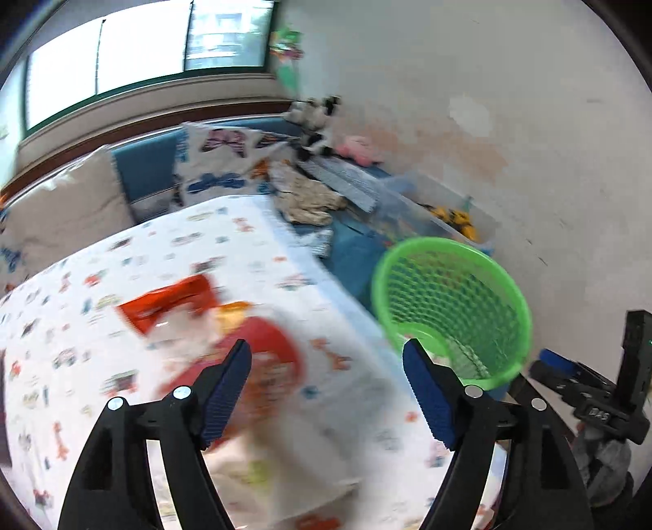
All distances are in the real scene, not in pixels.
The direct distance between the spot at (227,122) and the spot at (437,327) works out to one hundred twenty-nine centimetres.
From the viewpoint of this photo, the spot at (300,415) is twenty-two centimetres away.
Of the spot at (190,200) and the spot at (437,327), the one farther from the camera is the spot at (190,200).
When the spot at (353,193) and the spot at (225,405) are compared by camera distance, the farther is the spot at (353,193).
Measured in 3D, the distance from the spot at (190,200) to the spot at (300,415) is one hundred centimetres.
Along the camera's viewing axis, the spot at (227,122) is one hundred four centimetres out.
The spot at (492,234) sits seventy-nine centimetres from the camera.
